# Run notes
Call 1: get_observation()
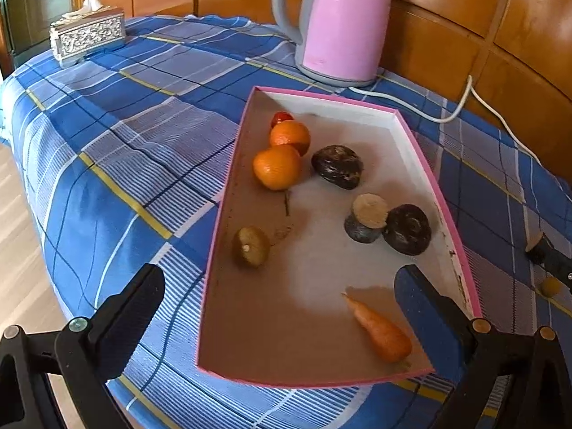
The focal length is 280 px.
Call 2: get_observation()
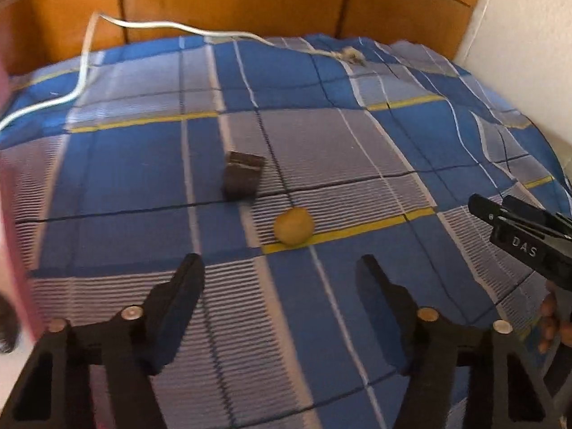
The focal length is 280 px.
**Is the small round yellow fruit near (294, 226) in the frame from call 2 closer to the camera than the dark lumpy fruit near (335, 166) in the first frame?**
yes

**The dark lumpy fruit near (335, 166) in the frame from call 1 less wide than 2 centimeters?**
no

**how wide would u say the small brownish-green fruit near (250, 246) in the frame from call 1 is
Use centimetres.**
2.7 centimeters

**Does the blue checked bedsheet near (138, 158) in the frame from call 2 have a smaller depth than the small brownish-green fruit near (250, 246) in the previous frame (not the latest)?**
no

